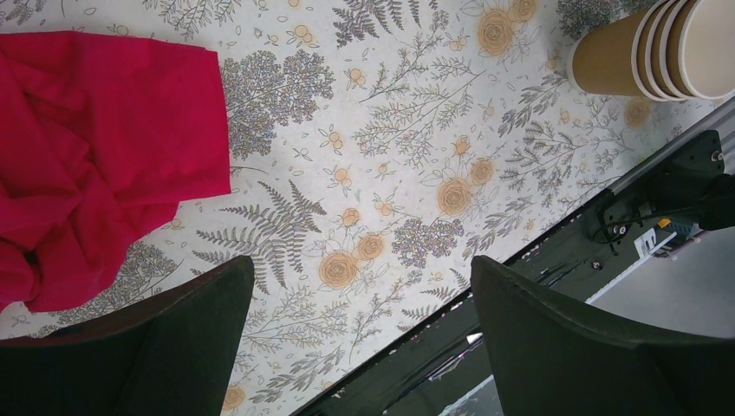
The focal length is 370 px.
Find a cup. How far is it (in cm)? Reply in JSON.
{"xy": [601, 65], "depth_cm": 36.2}
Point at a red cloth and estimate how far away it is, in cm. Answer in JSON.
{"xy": [113, 114], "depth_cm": 28.5}
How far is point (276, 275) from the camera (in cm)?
37.0
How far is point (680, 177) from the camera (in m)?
0.443
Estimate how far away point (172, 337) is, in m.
0.087
